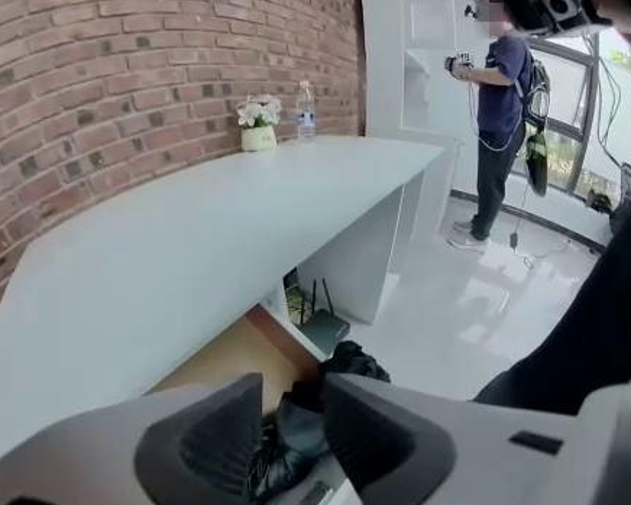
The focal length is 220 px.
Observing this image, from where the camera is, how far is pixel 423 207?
1.51 meters

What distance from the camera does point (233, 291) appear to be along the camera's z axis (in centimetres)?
15.7

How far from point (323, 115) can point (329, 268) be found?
86.9cm

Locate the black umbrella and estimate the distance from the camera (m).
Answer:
(288, 430), 0.195 m

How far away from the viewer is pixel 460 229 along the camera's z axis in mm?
1665

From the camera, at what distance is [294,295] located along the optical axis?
1.07m

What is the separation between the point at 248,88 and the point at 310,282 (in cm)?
86.8

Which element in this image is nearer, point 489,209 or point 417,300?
point 417,300

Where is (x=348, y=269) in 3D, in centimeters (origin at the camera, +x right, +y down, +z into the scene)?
(13.4, 7.0, 89.2)

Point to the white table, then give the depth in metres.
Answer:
[191,253], 0.199 metres

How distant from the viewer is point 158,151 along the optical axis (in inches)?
20.64

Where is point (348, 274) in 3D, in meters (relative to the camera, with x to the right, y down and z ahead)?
(0.136, 0.089, 0.903)

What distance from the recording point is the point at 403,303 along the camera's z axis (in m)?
1.09

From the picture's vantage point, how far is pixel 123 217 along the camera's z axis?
0.31 meters

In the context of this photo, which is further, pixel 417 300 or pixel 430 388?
pixel 417 300

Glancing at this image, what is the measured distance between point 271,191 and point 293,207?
8.0 cm

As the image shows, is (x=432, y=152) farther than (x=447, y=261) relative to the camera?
No

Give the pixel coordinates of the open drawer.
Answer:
(209,375)

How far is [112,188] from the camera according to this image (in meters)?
0.44

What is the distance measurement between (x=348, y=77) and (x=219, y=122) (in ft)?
3.41
